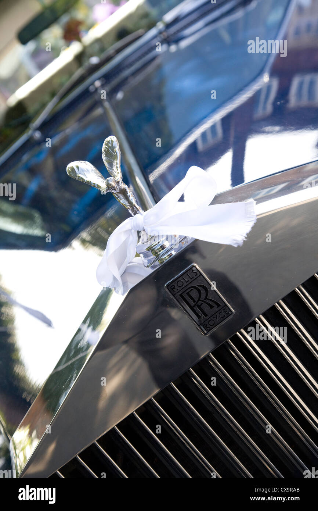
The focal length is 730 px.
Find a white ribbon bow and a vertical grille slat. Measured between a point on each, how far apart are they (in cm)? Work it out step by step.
White ribbon bow: pixel (174, 223), depth ≈ 67.9 cm
Vertical grille slat: pixel (237, 428), depth ≈ 71.0 cm
Difference across the image ≈ 20.6 cm
Depth difference = 71.0 − 67.9 = 3.1 cm
Straight-line distance = √(difference across the image² + depth difference²) = √(20.6² + 3.1²) = 20.8 cm
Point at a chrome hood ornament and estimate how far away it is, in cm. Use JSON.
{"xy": [128, 200], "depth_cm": 69.6}
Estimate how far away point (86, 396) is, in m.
0.69
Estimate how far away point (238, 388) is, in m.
0.70
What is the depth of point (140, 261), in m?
0.71
